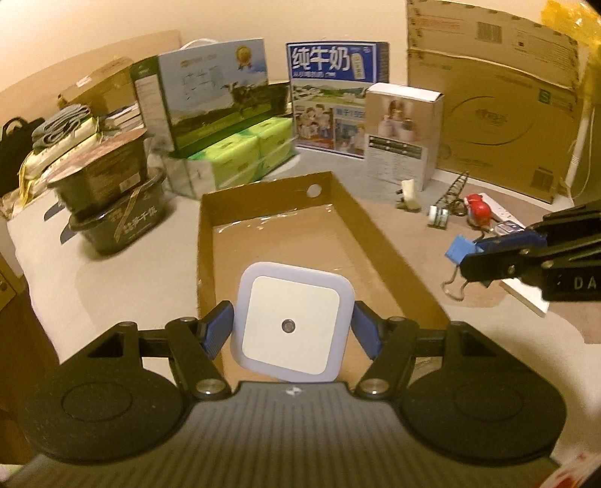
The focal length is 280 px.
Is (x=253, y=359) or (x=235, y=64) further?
(x=235, y=64)

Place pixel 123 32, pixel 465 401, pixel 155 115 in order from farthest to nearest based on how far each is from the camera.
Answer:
pixel 123 32
pixel 155 115
pixel 465 401

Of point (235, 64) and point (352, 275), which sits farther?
point (235, 64)

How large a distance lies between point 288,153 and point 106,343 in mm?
607

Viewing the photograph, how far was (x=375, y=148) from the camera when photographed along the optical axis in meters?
0.514

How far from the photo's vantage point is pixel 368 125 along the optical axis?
495 mm

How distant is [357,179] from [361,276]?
266 millimetres

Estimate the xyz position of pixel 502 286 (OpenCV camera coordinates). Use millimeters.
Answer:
(290, 69, 303)

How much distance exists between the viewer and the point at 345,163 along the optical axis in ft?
2.021

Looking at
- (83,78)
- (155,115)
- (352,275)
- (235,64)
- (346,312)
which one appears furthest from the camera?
(83,78)

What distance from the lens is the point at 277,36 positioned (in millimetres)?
1152

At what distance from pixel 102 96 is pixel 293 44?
893mm

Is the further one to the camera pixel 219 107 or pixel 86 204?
pixel 219 107

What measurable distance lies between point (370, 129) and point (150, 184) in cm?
41.6

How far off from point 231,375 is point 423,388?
0.767 feet

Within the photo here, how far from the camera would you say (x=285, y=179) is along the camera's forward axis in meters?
0.435

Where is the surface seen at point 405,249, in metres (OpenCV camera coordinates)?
(0.164, 0.018, 0.382)

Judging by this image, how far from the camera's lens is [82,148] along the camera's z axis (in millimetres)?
774

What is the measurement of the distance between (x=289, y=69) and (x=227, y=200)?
38.7 centimetres

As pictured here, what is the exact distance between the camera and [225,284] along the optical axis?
13.76 inches

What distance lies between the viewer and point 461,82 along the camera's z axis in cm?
43.4

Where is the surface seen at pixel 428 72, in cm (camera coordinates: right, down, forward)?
(28.5, -34.6, 46.5)

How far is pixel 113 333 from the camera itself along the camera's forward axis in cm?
7.8
